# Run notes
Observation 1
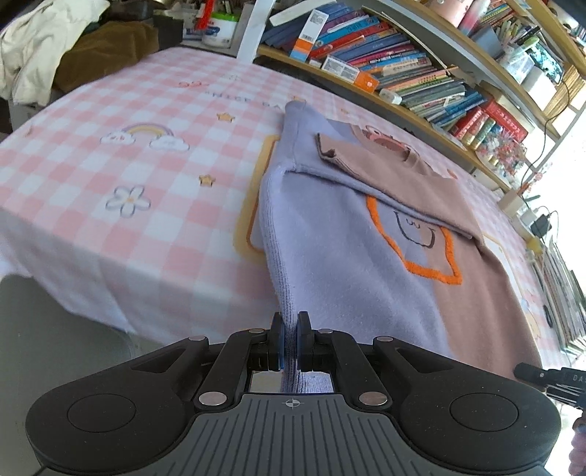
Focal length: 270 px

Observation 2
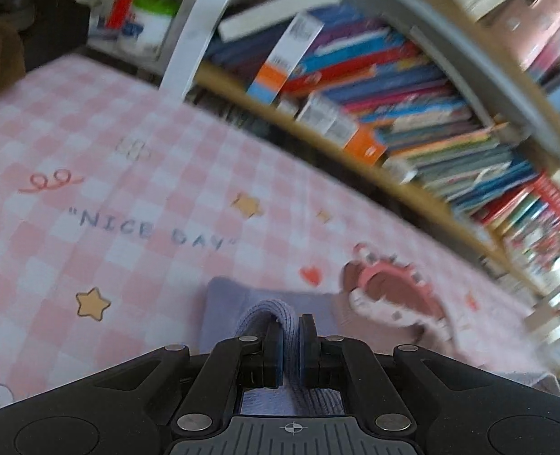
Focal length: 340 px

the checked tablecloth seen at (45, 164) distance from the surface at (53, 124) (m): 0.068
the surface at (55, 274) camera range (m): 0.203
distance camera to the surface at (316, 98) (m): 0.491
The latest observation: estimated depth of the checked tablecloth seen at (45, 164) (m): 0.258
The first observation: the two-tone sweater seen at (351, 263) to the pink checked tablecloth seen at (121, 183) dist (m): 0.213
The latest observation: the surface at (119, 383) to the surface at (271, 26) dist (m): 0.494
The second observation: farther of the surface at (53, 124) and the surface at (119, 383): surface at (53, 124)
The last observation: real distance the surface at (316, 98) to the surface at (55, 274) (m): 0.426
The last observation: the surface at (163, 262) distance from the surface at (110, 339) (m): 0.082
